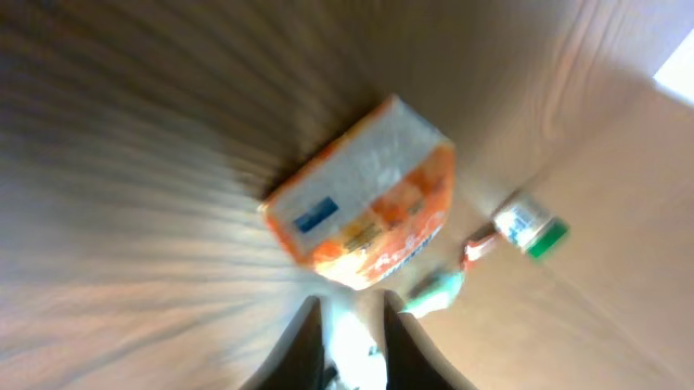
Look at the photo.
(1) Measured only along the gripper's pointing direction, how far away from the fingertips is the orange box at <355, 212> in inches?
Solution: The forward distance from the fingertips along the approach axis to the orange box at <355, 212> is 0.5 in.
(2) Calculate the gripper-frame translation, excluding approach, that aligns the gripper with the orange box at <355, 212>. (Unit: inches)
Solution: Centering the claw on the orange box at <355, 212> means moving it 0.1 in right and 1.1 in up.
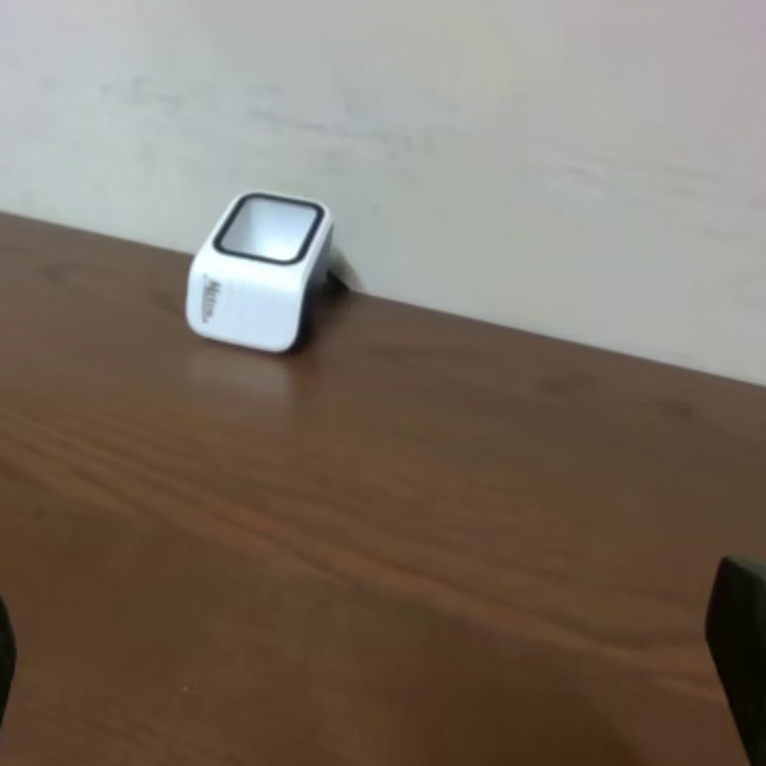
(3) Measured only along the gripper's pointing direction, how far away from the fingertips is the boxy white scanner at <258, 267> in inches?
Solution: The forward distance from the fingertips along the approach axis to the boxy white scanner at <258, 267> is 16.1 in.
